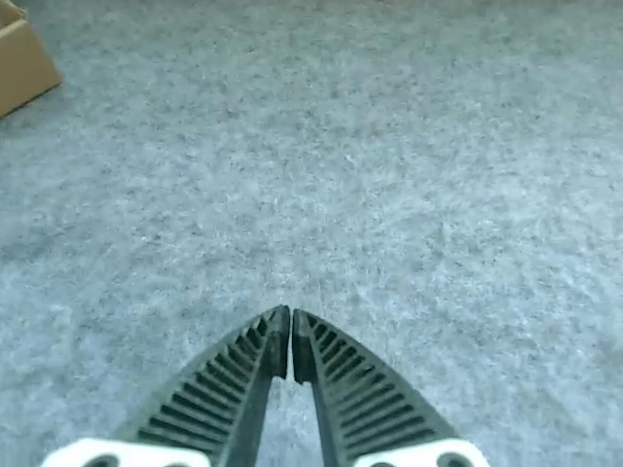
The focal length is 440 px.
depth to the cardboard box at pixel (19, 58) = 0.240 m
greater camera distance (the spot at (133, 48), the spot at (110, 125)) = the spot at (133, 48)
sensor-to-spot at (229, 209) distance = 0.214 m
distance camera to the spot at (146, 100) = 0.259 m
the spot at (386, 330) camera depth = 0.180 m
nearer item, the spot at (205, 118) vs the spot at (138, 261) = the spot at (138, 261)
